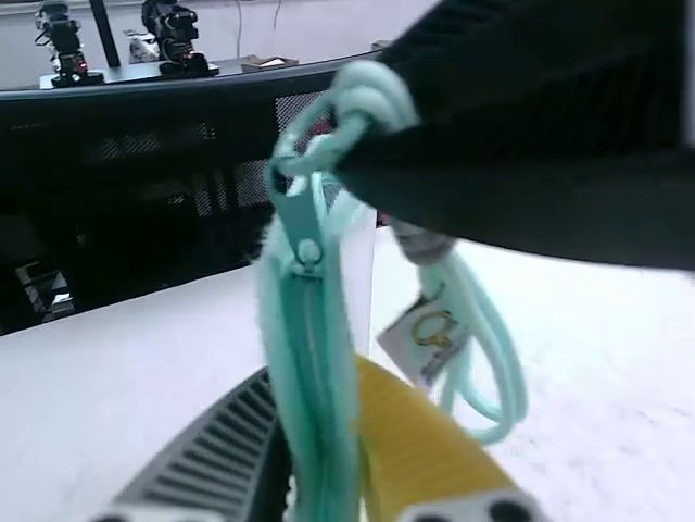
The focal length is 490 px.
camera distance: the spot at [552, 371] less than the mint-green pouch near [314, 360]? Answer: no
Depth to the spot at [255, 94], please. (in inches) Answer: 19.5 in
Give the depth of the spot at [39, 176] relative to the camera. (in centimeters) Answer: 48.8 cm
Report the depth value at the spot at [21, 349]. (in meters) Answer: 0.418 m
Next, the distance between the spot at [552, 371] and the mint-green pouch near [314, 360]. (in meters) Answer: 0.310 m
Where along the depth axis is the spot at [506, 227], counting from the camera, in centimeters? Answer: 6.7 cm
